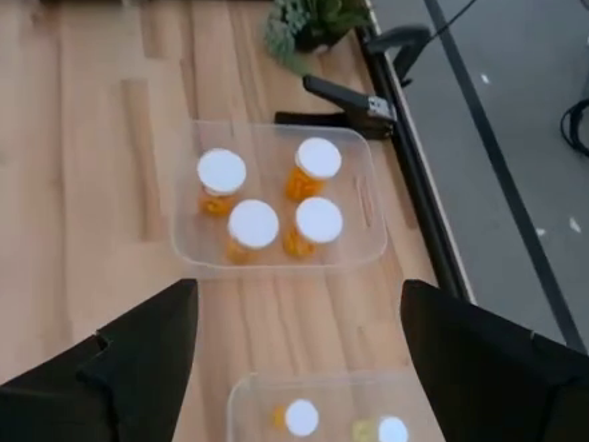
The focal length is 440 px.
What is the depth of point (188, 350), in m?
0.10
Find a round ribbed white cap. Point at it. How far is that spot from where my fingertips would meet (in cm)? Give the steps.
Where the fingertips would meet: at (308, 296), depth: about 10.9 cm
Round ribbed white cap: at (301, 413), depth: about 34.3 cm
Ahead = object depth - fingertip depth = 34.3 - 10.9 = 23.4 cm
Right of the fingertips: about 1.7 cm
Down from the fingertips: about 13.2 cm
Total distance = sqrt(ahead^2 + right^2 + down^2) = sqrt(23.4^2 + 1.7^2 + 13.2^2) = 26.9 cm
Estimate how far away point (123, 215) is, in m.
0.44
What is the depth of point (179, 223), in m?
0.45
